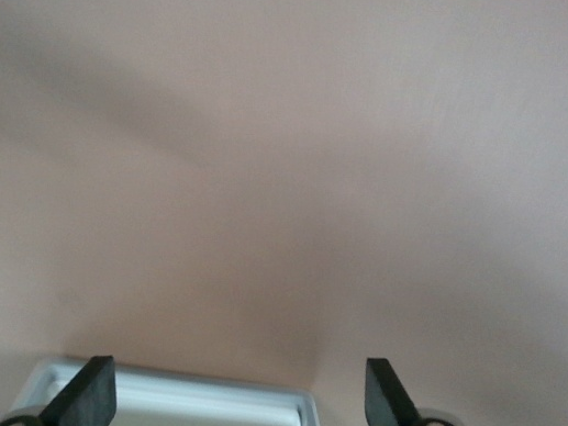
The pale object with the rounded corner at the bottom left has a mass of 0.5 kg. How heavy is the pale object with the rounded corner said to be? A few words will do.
0.5 kg
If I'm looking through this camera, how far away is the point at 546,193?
Close to 38.0 centimeters.
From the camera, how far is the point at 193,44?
Roughly 30.8 centimeters.
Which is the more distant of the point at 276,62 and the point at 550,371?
The point at 550,371 lies farther out.
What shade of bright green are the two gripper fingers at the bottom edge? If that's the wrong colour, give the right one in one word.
Black
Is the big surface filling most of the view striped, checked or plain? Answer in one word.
Plain
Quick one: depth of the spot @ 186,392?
The camera is 43.1 centimeters from the spot @ 186,392.
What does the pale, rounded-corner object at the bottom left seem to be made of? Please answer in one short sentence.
It seems to be made of plastic, though it could be painted metal.
